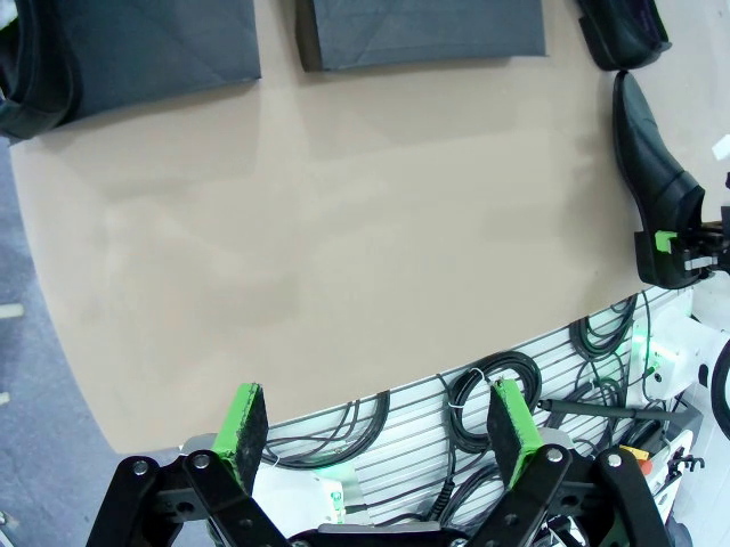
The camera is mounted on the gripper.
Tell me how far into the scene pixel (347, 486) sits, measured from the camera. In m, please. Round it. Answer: Roughly 0.59 metres
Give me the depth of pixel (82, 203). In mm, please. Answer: Roughly 305 millimetres
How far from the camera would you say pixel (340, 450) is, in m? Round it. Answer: Roughly 0.57 metres
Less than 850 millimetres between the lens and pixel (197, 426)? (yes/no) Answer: Yes
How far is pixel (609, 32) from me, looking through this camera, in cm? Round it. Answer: Roughly 35 centimetres
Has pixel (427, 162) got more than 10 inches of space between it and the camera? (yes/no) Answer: Yes
